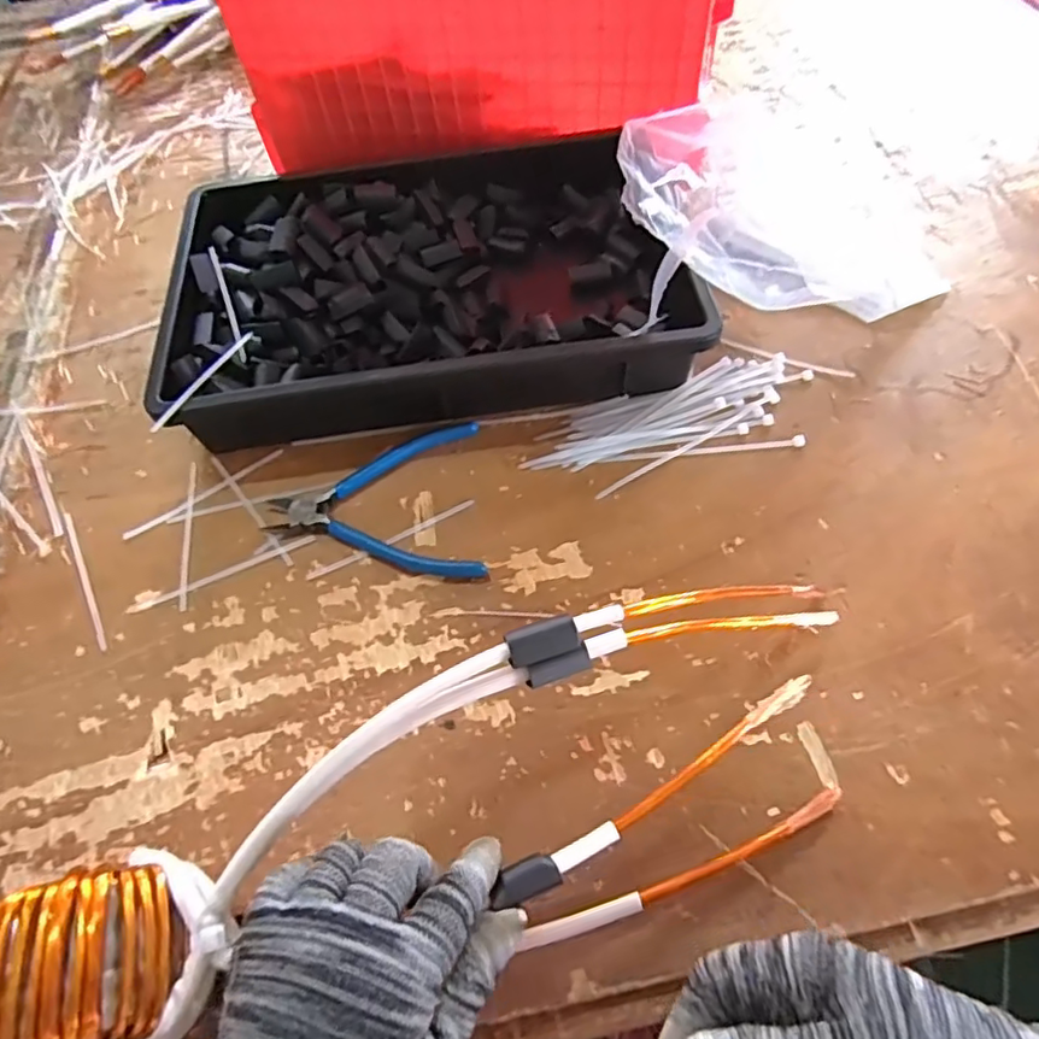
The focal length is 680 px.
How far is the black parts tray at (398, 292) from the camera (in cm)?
52.4
